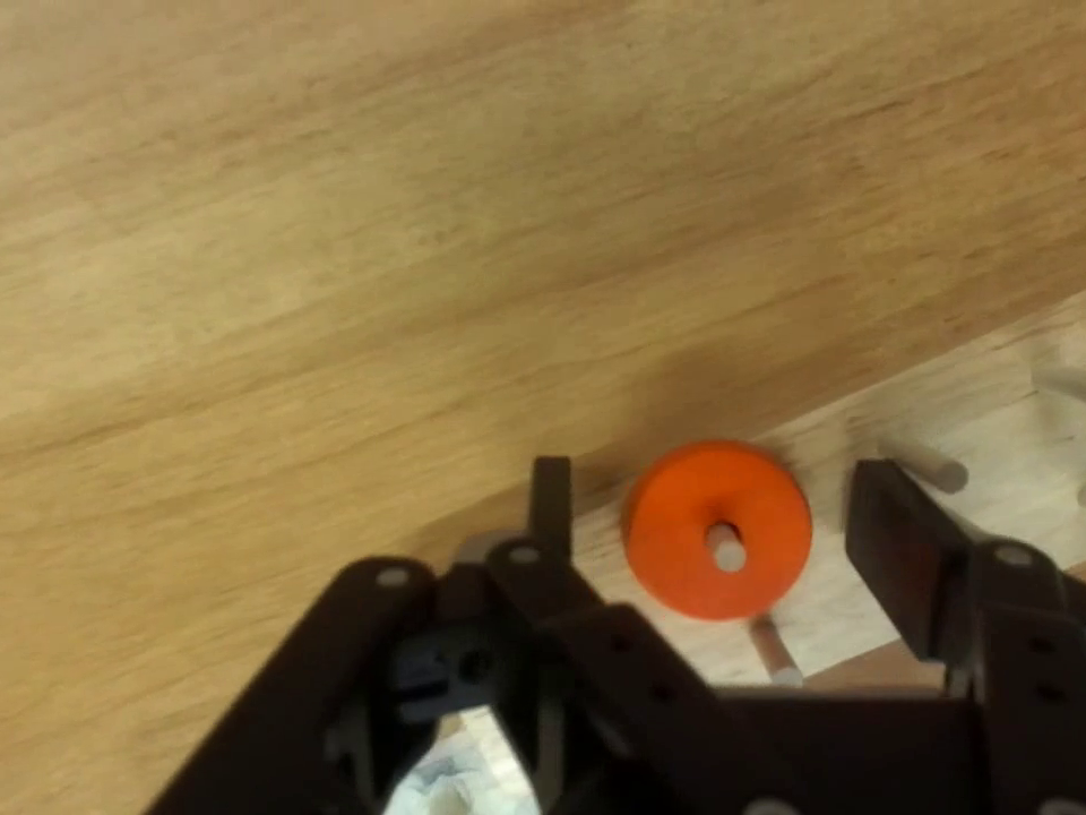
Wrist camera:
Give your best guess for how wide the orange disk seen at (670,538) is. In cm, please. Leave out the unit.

3.6

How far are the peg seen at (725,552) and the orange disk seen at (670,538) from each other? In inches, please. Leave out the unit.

0.5

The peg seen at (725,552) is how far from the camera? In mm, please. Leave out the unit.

154

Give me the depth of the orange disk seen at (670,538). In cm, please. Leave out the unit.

16.2

